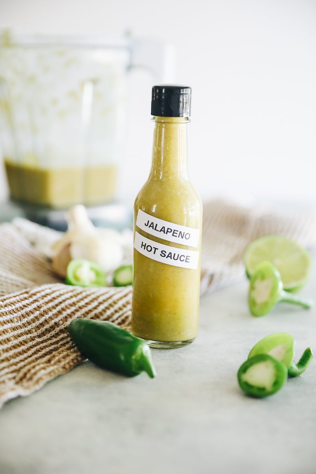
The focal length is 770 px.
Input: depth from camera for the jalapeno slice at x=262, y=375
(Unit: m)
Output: 0.453 m
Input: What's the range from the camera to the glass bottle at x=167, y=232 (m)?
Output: 0.489 m
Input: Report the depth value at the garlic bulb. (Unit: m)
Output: 0.628 m
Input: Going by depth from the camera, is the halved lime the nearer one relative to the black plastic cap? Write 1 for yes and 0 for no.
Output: 0
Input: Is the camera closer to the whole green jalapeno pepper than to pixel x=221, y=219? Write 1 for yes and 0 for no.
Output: 1
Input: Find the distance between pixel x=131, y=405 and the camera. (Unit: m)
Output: 0.444 m
